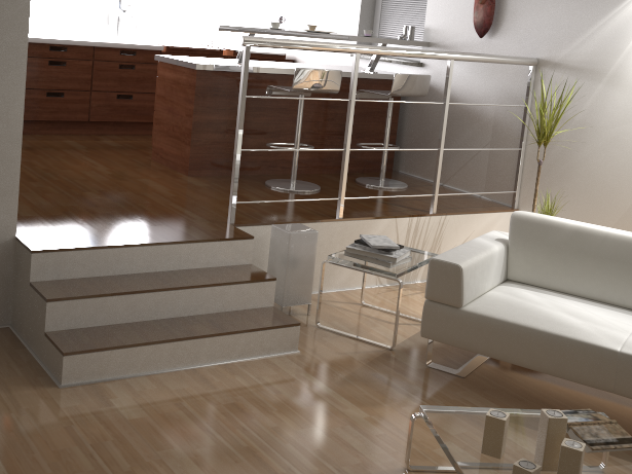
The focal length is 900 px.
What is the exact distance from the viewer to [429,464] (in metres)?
3.60

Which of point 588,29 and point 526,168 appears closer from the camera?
point 588,29

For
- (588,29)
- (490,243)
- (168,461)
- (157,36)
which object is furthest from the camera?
(157,36)

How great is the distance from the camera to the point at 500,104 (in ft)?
21.0

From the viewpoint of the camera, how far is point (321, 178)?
264 inches

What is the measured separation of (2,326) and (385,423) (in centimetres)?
192

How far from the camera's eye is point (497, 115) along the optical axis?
643 centimetres

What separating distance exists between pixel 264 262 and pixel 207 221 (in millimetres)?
429

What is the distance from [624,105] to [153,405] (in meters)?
3.47

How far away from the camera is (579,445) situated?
9.85 ft

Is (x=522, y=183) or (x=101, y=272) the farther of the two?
(x=522, y=183)

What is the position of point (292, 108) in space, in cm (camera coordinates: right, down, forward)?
(-17, -95, 659)

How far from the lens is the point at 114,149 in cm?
697

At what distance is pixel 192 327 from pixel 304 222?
1.26 metres

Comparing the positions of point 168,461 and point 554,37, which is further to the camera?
point 554,37

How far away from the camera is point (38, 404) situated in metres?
3.68

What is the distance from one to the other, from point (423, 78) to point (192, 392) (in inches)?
131

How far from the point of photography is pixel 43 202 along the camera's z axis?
5.07 metres

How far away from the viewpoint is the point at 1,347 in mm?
4183

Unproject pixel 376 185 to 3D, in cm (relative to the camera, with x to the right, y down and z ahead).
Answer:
(44, -38, 657)

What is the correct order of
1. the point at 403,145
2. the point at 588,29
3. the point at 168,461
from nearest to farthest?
1. the point at 168,461
2. the point at 588,29
3. the point at 403,145

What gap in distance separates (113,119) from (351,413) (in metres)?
4.46

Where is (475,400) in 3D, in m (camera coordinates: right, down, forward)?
(0.71, 0.72, 4.23)
